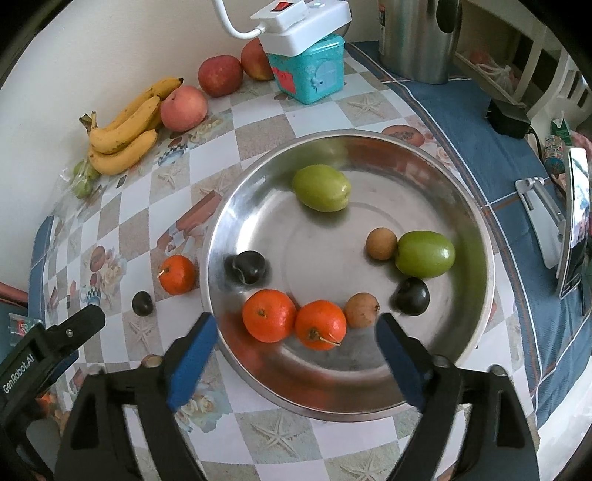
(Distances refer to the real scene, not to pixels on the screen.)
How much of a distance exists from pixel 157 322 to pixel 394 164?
0.926ft

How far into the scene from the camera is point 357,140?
0.179 meters

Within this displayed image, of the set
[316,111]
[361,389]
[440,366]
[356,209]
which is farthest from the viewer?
[316,111]

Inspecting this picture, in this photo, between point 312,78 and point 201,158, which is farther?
point 201,158

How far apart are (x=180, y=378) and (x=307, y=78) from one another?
28.4 cm

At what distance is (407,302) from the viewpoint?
0.147m

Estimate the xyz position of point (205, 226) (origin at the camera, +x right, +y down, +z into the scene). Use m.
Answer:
(-0.091, -0.029, 0.217)

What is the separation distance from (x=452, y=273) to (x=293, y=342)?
5.69 inches

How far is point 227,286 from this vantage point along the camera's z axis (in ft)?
0.586

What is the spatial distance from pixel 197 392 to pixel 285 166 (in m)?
0.227

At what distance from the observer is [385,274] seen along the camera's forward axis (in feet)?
0.570

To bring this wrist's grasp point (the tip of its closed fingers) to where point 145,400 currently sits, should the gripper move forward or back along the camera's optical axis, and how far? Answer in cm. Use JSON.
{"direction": "back", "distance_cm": 8.3}

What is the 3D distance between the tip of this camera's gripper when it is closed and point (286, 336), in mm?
37

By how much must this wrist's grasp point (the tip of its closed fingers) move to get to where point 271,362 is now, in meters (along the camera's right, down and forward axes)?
(-0.019, 0.046, 0.029)

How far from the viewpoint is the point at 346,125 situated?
0.221 m

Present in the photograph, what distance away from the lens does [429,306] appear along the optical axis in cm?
15.8

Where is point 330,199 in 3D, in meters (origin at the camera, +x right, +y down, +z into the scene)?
(0.028, -0.042, 0.170)

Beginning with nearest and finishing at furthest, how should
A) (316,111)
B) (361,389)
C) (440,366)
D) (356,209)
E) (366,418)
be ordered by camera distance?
(440,366) → (366,418) → (361,389) → (356,209) → (316,111)

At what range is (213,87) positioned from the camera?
0.257m

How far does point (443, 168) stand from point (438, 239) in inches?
2.61

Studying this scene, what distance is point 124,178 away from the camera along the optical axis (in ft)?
0.907

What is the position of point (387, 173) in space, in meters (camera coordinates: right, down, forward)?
(0.086, -0.075, 0.188)

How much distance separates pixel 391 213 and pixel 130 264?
29.4 cm

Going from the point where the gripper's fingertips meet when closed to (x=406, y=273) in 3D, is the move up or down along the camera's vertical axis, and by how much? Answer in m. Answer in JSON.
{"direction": "up", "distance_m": 0.023}

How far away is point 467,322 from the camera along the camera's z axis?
0.424ft

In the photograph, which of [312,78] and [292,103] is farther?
[292,103]
